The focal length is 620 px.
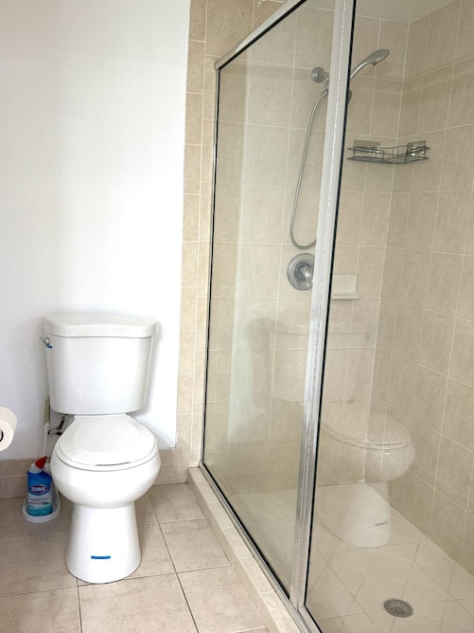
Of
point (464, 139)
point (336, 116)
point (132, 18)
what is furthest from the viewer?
point (132, 18)

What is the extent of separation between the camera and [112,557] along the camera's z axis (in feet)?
6.82

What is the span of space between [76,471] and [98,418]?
38cm

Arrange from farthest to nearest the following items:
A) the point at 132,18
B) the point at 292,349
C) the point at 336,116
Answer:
the point at 132,18, the point at 292,349, the point at 336,116

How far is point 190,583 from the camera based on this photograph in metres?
2.09

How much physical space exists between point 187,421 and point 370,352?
1405 millimetres

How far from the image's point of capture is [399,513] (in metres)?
1.50

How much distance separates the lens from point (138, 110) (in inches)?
99.0

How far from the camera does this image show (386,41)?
147 centimetres

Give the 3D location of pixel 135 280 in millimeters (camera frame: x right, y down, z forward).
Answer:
(-433, -151, 2628)

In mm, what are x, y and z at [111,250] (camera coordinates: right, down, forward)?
(-526, -274, 2573)

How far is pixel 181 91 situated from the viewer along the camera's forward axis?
101 inches

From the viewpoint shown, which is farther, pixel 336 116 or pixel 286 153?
pixel 286 153

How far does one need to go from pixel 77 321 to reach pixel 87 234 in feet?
1.26

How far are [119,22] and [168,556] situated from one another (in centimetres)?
205

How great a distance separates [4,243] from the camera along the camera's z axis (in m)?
2.43

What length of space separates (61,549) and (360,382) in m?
1.36

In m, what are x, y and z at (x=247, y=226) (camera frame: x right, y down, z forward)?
(0.04, -0.34, 2.32)

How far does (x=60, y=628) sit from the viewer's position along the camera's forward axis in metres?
1.83

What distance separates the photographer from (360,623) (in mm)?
1567

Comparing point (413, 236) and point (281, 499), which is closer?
point (413, 236)

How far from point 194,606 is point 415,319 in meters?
1.20
